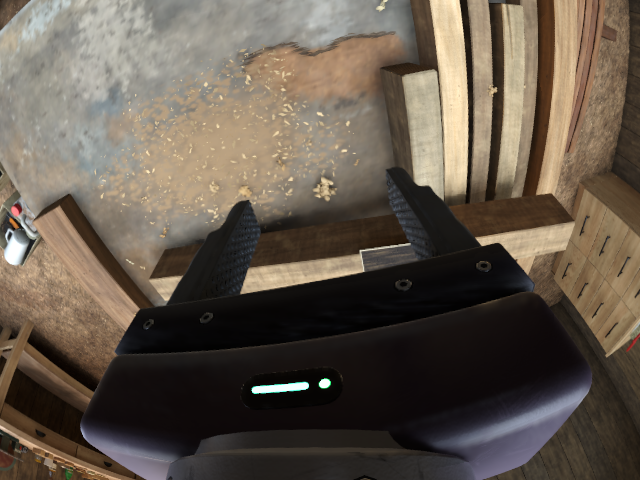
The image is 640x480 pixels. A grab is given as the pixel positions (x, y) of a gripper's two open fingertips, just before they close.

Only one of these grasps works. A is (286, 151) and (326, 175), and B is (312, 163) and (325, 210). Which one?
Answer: B

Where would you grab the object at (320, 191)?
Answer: [[306, 193], [341, 182]]

